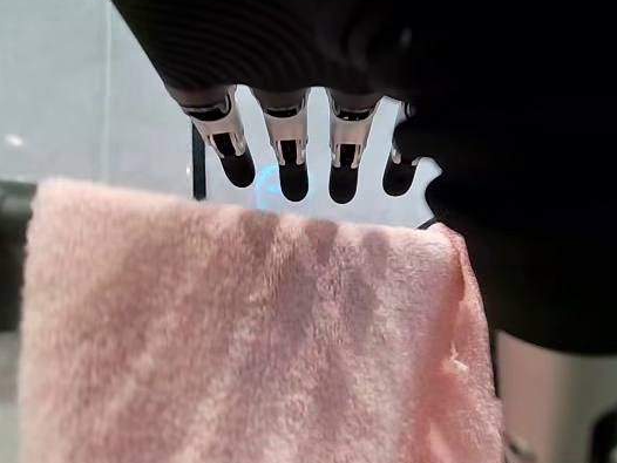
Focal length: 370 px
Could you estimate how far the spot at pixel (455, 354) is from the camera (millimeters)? It's roughly 181 mm from the lens.
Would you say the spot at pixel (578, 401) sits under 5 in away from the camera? yes
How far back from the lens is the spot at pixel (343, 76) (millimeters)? The depth is 80 mm.
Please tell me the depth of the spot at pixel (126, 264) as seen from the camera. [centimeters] 15.0 cm from the camera.
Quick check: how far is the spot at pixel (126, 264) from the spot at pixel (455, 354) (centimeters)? ~15.8 cm
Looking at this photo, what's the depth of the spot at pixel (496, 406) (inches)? 6.7 in from the camera.
